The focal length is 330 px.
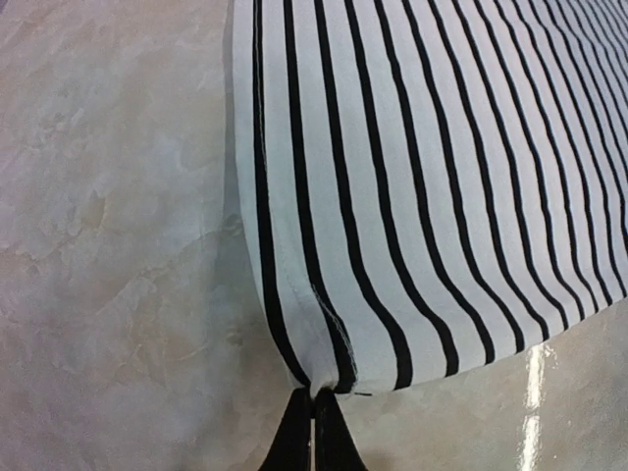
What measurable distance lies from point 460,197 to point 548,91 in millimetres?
108

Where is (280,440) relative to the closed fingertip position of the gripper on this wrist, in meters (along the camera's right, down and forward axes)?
(-0.007, -0.005, -0.027)

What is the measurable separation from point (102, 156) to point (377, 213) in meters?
0.146

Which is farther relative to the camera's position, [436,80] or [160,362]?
[436,80]

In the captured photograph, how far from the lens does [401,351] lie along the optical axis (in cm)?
13.6

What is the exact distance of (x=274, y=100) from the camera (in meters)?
0.159

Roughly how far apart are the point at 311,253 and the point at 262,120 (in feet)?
0.227

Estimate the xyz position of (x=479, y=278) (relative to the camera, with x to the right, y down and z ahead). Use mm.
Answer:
(80, 23, 145)

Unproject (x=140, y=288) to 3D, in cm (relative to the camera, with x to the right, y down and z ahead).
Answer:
(-8.1, 2.8, 14.3)

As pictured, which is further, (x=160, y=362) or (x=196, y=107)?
(x=196, y=107)

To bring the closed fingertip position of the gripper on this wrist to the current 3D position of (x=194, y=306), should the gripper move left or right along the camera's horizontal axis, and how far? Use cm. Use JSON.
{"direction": "left", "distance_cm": 5.3}

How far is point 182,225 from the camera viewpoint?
14.8cm

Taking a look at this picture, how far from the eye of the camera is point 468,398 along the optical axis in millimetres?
136

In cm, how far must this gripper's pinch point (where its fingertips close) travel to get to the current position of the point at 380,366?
5.2

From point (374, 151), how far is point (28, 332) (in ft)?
0.701

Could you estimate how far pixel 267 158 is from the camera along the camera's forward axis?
15.3cm

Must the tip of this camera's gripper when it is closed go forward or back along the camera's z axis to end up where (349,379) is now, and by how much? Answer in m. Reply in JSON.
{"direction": "forward", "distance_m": 0.040}

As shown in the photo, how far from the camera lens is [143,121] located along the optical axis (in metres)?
0.157

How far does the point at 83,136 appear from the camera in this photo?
155 millimetres

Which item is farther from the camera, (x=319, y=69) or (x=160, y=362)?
(x=319, y=69)

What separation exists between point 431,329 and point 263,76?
15.0 cm

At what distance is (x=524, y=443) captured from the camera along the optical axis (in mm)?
131

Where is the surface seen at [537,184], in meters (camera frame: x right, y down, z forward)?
(0.123, -0.025, 0.153)

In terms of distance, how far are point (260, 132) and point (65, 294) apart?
0.133m

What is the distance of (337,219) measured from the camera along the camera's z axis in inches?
5.86
